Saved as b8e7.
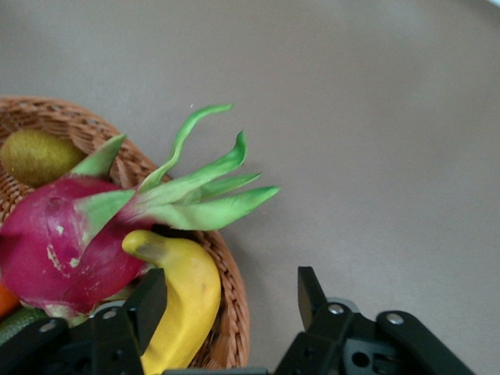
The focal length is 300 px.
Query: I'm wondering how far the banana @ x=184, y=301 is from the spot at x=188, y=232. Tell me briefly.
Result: Around 5.2 centimetres, point to point.
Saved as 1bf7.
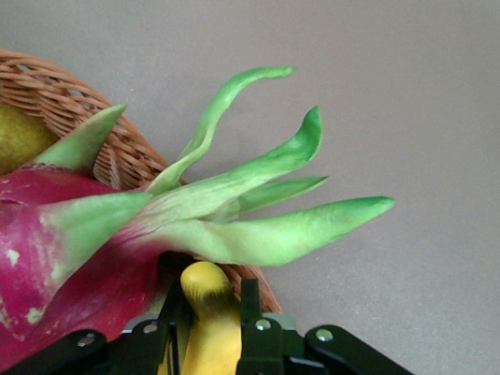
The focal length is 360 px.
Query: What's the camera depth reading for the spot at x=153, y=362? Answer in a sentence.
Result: That's 9.8 centimetres.
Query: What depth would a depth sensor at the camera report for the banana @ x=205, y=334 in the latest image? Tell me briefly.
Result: Maybe 13.6 centimetres.
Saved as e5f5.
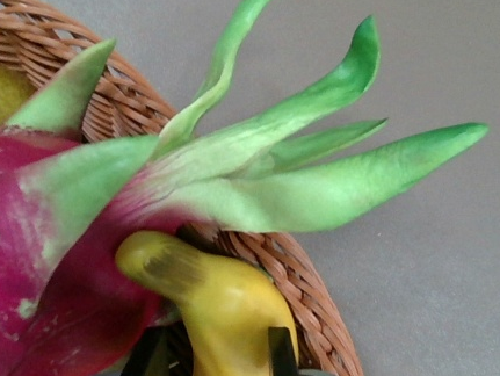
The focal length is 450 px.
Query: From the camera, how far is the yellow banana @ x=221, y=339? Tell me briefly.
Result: Roughly 14.4 centimetres.
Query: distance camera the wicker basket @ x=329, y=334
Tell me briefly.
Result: Around 17.4 centimetres.
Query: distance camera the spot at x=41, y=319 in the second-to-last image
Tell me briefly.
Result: Maybe 13.8 centimetres.
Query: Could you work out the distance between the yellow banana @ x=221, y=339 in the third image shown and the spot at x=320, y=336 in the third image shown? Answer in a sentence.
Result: I get 4.8 centimetres.
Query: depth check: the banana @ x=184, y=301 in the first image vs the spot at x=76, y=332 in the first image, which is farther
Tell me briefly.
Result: The banana @ x=184, y=301 in the first image, by depth.
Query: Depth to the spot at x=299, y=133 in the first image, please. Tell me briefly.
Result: Approximately 32.6 centimetres.
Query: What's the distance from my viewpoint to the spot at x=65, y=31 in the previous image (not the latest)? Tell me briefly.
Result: Estimated at 28.0 centimetres.
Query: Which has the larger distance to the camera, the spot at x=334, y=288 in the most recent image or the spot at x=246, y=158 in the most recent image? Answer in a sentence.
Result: The spot at x=334, y=288 in the most recent image is further away.
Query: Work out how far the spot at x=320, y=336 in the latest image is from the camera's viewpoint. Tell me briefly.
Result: About 17.3 centimetres from the camera.
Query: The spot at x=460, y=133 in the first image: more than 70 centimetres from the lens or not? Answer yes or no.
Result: no
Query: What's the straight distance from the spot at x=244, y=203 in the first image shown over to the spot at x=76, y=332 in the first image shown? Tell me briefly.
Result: About 13.0 centimetres.
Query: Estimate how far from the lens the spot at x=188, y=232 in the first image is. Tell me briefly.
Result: Estimated at 24.2 centimetres.
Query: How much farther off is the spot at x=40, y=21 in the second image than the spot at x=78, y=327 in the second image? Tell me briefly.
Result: Estimated 13.5 centimetres.
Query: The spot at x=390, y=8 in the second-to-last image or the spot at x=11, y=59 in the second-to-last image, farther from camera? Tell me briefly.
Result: The spot at x=390, y=8 in the second-to-last image, by depth.
